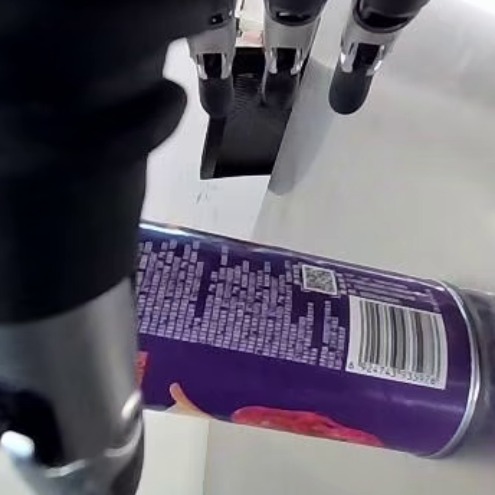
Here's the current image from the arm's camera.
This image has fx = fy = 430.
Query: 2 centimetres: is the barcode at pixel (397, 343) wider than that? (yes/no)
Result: Yes.
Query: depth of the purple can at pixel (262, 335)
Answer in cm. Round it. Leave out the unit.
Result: 14
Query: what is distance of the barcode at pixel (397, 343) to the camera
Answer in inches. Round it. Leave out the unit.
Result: 6
